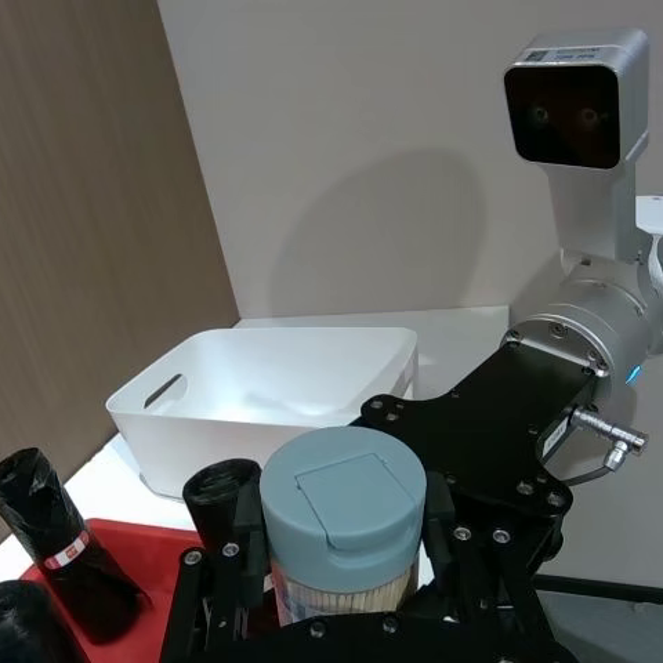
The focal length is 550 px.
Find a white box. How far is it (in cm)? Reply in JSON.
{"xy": [235, 392], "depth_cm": 72.1}
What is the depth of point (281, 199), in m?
0.91
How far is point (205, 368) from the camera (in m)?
0.70
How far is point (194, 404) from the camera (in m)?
0.69
